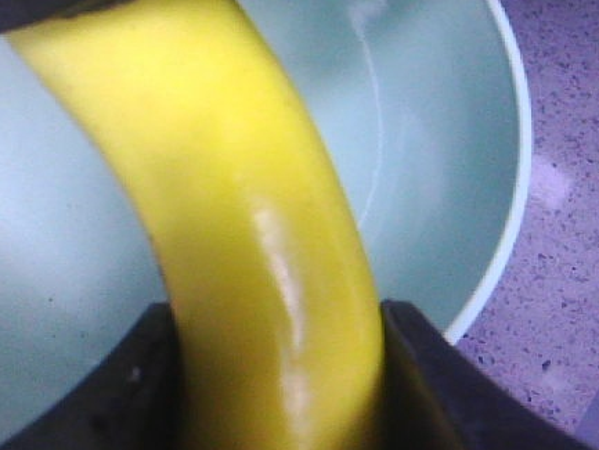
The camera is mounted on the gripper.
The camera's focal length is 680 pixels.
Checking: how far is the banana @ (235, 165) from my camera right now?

95 millimeters

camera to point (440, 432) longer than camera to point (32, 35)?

no

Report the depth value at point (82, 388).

83 millimeters

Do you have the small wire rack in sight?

no

